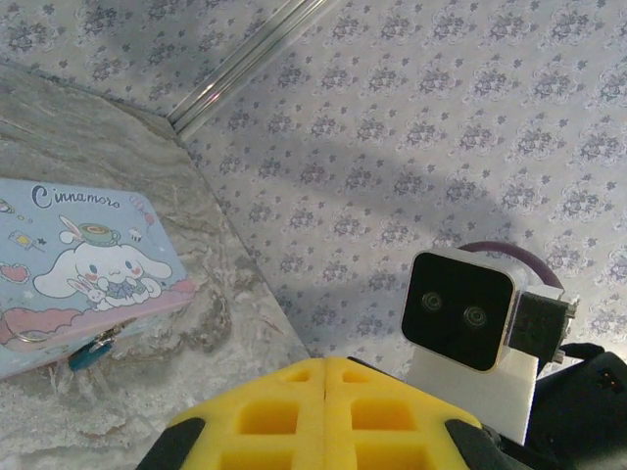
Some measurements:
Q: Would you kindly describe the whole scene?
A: The tilted view shows a marbled surface with a pastel cartoon-decorated case on it, beside a wall or panel covered in a repeating pale pattern. Yellow gripper fingers reach in from the bottom, and a white device with a black, two-lensed face is at the lower right.
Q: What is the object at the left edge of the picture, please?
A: A Cinnamoroll lunchbox-style case
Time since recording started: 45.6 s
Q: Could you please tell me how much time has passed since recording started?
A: 45.6 s
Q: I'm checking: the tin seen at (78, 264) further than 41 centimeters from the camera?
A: No
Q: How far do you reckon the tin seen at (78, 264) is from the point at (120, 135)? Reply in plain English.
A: The distance of the tin seen at (78, 264) from the point at (120, 135) is about 34.1 centimeters.
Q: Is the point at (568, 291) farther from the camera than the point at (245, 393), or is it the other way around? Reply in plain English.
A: Of the point at (568, 291) and the point at (245, 393), the camera is farther from the point at (568, 291).
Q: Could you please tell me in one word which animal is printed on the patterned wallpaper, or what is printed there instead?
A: Flowers
